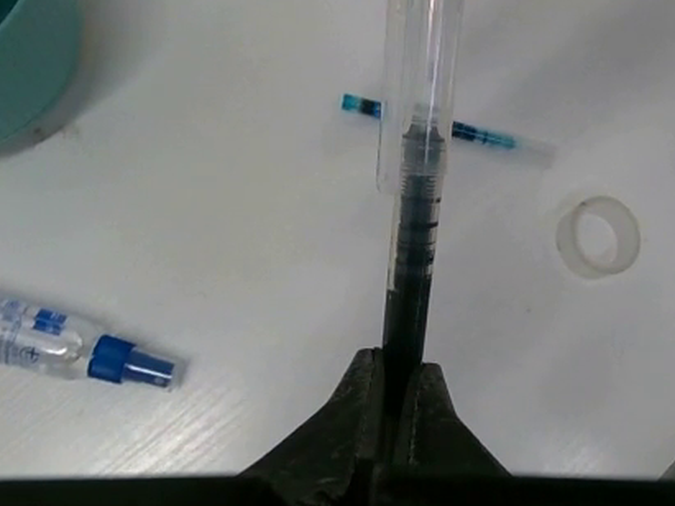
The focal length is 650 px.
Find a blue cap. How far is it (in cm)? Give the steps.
Pixel: (119, 360)
Edges: (92, 354), (175, 375)
Span in the image = √((175 − 92)² + (375 − 354)²) = 86 px
Real span ≈ 4.1 cm
Depth = focal length × real span ÷ span in the image = 650 × 4.1 ÷ 86 = 31.0 cm
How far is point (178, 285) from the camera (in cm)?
35.5
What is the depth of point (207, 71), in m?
0.378
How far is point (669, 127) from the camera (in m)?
0.453
